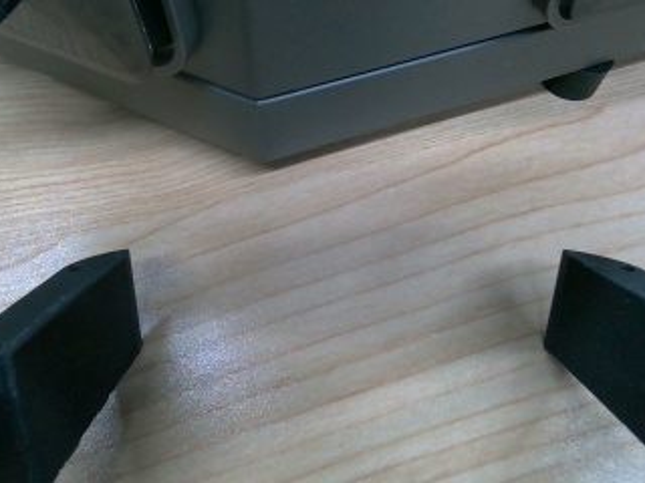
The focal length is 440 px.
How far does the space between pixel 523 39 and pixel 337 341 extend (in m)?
0.08

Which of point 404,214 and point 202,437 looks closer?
point 202,437

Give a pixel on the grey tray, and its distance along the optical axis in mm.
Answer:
(353, 91), 88 mm

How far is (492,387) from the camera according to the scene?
86mm

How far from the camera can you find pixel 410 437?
0.266 feet

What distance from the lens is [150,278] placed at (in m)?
0.09

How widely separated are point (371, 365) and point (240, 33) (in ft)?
0.21

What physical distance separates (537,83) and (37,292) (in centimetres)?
12.0

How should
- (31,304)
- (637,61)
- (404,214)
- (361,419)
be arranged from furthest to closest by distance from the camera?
(637,61) > (404,214) > (361,419) > (31,304)

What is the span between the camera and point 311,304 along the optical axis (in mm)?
92

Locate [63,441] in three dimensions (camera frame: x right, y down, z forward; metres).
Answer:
(-0.036, 0.028, 0.059)

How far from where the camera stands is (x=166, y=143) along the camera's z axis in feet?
0.36

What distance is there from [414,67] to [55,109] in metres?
0.10

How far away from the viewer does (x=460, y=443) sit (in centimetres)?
8.1

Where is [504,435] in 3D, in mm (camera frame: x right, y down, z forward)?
(34, 36, 82)

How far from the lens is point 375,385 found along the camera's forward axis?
85mm

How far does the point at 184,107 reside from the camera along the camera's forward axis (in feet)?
0.30

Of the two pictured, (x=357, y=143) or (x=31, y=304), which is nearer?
(x=31, y=304)
